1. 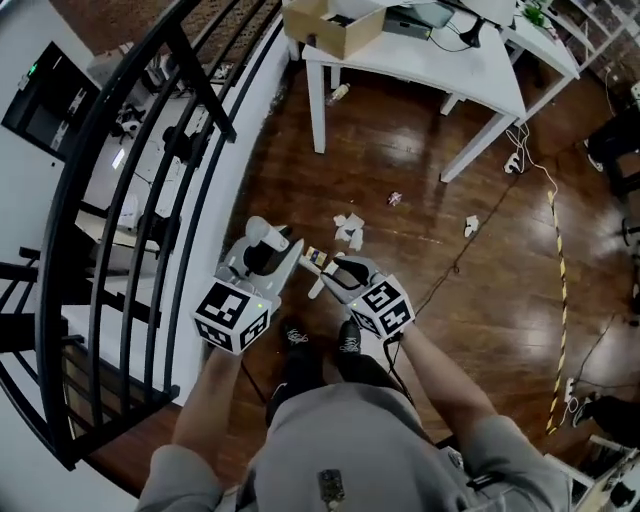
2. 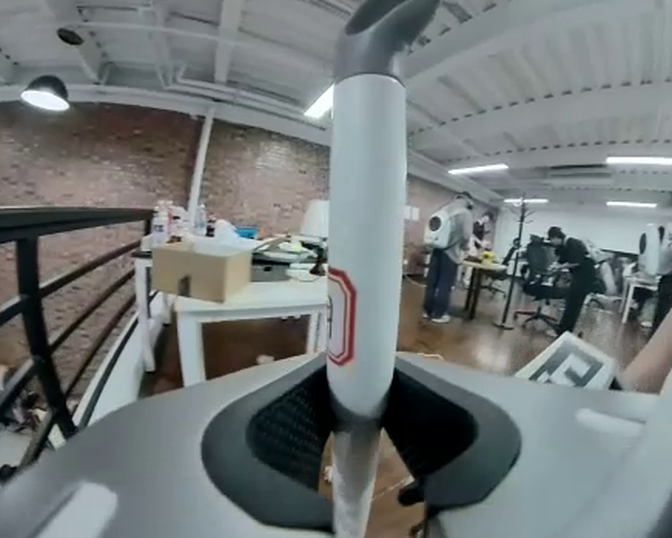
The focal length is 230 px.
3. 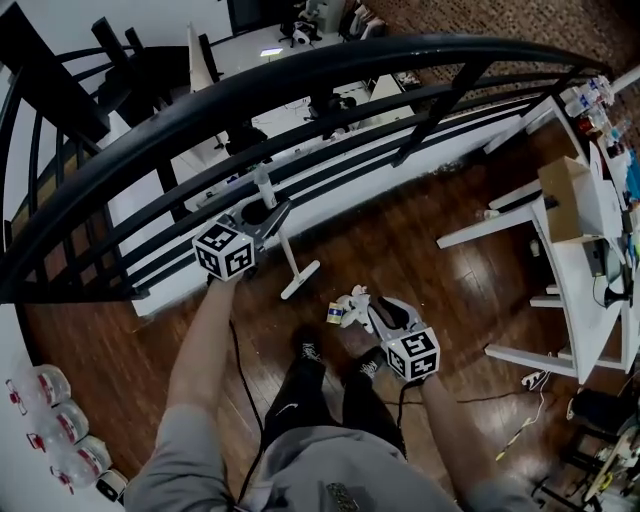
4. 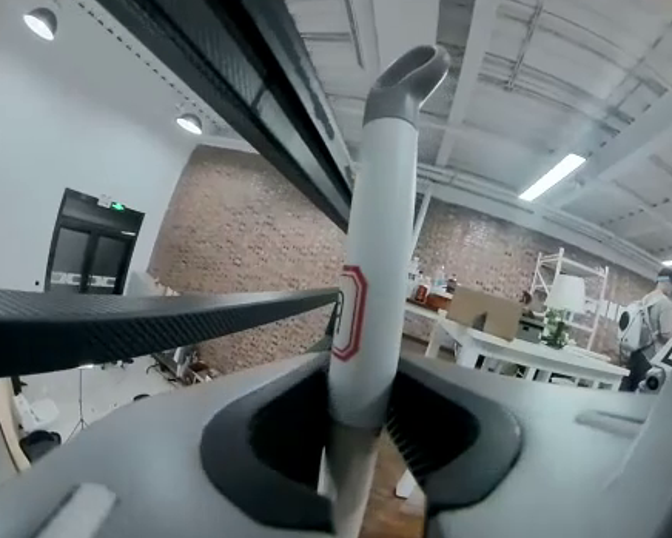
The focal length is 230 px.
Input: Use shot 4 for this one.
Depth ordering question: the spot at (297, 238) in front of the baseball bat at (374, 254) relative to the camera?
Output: No.
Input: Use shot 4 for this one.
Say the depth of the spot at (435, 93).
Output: Estimated at 2.10 m.
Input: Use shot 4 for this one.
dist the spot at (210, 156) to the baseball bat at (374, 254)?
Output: I'd say 6.36 m.
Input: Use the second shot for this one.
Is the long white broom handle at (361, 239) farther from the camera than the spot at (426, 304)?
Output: No.
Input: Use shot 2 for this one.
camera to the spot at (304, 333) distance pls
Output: 2.16 m, roughly.
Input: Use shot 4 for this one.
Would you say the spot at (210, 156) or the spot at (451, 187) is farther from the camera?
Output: The spot at (210, 156), by depth.
